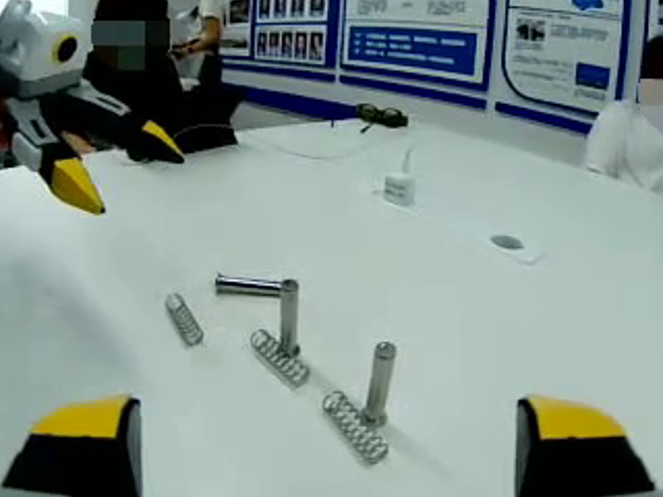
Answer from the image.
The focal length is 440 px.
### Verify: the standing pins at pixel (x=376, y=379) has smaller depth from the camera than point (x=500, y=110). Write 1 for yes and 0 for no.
1

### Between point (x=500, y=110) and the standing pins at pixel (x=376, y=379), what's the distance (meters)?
2.232 m

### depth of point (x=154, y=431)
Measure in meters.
0.225 m

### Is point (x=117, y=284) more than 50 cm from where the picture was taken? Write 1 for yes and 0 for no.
0

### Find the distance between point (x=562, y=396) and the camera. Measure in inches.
10.5 in

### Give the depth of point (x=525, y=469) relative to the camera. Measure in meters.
0.090 m

